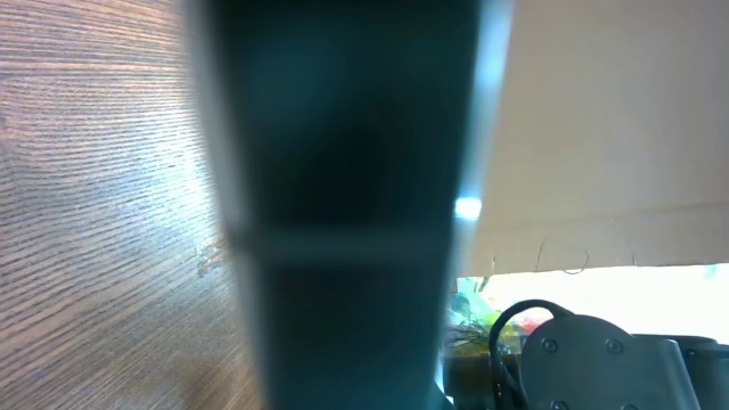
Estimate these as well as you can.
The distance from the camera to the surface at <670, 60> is 770 millimetres.
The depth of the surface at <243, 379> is 225 millimetres.
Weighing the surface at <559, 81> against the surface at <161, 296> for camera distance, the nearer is the surface at <161, 296>.
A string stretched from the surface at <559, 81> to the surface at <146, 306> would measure 909 millimetres.
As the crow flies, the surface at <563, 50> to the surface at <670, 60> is 213 millimetres.
